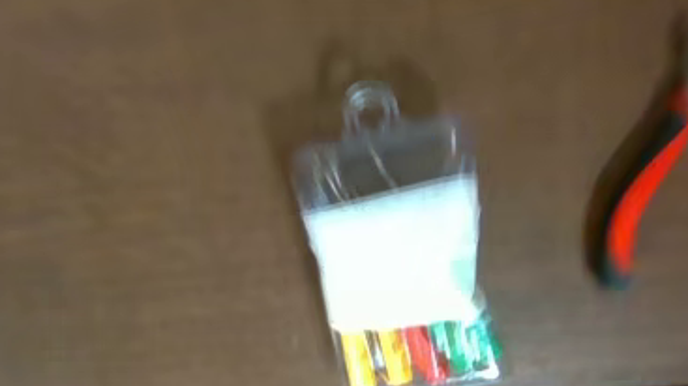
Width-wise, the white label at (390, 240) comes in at 6.0 centimeters.
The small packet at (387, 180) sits 23.3 centimeters from the camera.
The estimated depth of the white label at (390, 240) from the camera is 23.1 centimeters.
